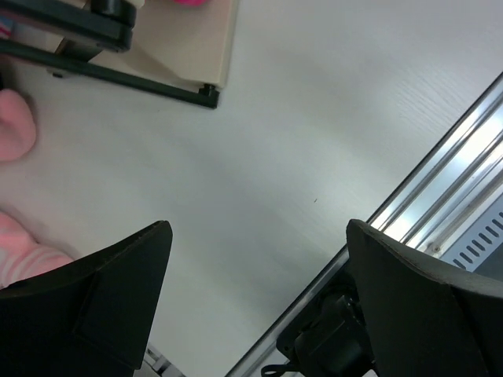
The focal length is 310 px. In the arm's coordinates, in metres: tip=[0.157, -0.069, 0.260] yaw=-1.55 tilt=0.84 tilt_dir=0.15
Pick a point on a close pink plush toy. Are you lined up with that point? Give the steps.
Close pink plush toy: pixel (25, 258)
Going straight down, the gripper lands at: (288, 196)
Gap right in the image ≈ -0.334 m
Gap up in the image ≈ -0.078 m
Image right, in the arm's axes = (cos(yaw), sin(yaw)) = (cos(-1.55), sin(-1.55)) = (0.021, -1.000)
Image up, in the arm's axes = (-sin(yaw), cos(yaw)) = (1.000, 0.021)
Move = gap right × image right + gap up × image up = -0.334 × (0.021, -1.000) + (-0.078) × (1.000, 0.021) = (-0.085, 0.332) m
New position = tip + move = (0.157, -0.069) + (-0.085, 0.332) = (0.072, 0.263) m
Distance to move = √((-0.085)² + 0.332²) = 0.343 m
Lined up (within 0.02 m)? 0.343 ≥ 0.02, so no
